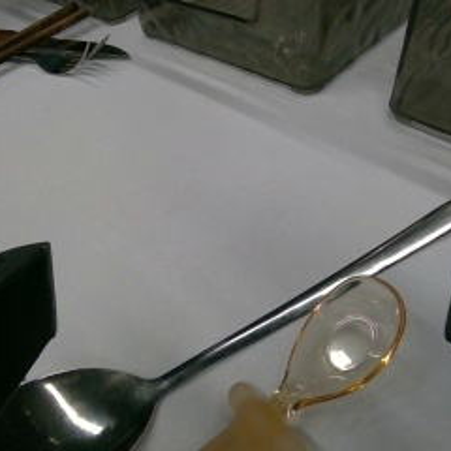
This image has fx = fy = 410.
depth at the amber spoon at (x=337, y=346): 0.129 m
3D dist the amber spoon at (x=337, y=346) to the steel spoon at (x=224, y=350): 0.036 m
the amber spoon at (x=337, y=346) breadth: 0.025 m
